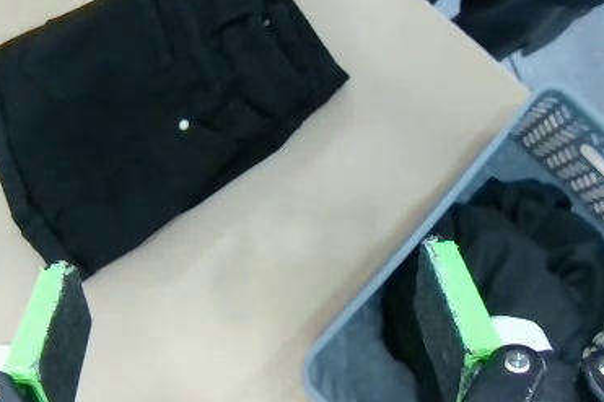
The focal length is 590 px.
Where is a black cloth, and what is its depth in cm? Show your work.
Location: (124, 109)
Endpoints: (2, 183), (298, 11)
Size in the image = √((298 - 2)² + (183 - 11)²) = 342 px
Real size ≈ 32.6 cm
Depth = focal length · real size / size in the image = 590 · 32.6 / 342 = 56.2 cm
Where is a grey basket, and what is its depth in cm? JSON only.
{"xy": [559, 144], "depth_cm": 48.7}
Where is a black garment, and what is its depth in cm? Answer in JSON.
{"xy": [541, 266], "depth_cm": 40.1}
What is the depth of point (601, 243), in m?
0.472
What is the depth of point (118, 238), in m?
0.496
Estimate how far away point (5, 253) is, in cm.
52.8
